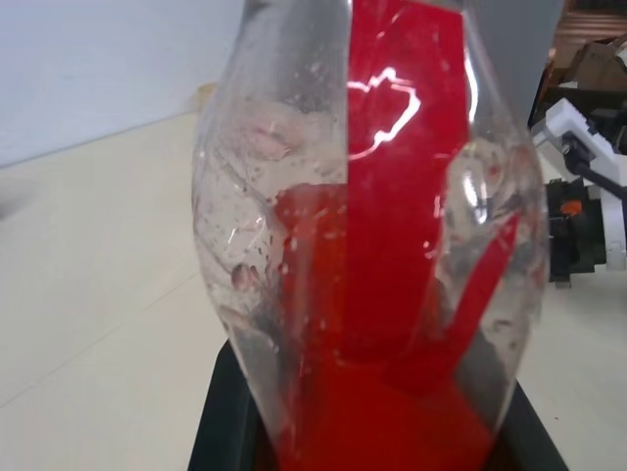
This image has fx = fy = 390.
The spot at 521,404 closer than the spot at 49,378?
yes

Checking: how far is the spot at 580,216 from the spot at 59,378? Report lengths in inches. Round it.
14

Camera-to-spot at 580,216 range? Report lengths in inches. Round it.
10

